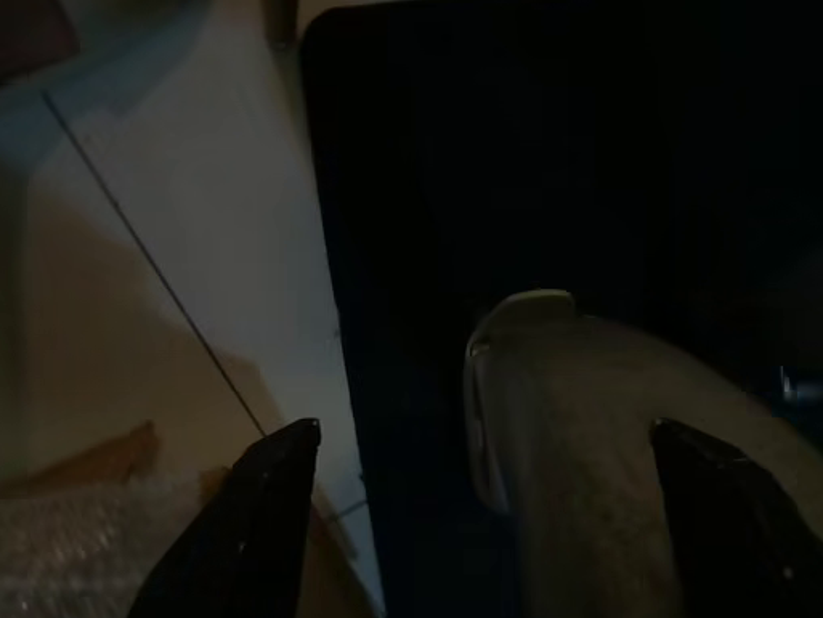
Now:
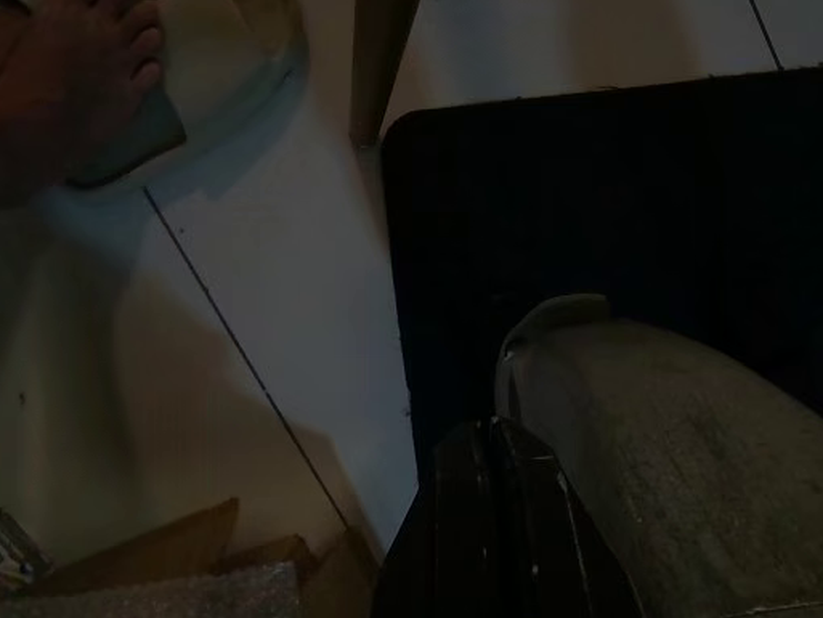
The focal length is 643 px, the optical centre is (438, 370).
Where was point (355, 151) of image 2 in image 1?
[270, 56]
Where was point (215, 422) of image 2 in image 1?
[133, 350]
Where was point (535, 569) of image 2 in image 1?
on the gripper
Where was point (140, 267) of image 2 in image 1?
[41, 183]
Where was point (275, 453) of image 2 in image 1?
[198, 381]
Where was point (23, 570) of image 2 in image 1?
out of view
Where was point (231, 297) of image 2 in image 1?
[144, 216]
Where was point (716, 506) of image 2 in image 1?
moved
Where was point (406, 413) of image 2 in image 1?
[338, 336]
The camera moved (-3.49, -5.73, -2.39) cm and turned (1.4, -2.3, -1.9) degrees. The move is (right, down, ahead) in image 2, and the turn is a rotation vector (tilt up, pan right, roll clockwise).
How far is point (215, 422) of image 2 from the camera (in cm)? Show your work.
Same point in image 1: (133, 350)
Lens distortion: small
Without the rotation = (133, 350) rotated by (-1.4, 2.3, 1.9) degrees = (165, 356)
Disparity in y = 356 - 422 = -66 px
Pixels from centre = 356 - 370 = -14 px
Depth = (focal length * move down - pixels from centre * move ahead) / disparity = (643 * (-5.73) - (-14) * (-2.39)) / (-66) = (-3684.39 - 33.46) / (-66) = -3717.85 / (-66) = 56.3 cm
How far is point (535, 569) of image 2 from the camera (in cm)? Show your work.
Same point in image 1: it moves with the camera, so can't triangulate
Depth: about 7.1 cm
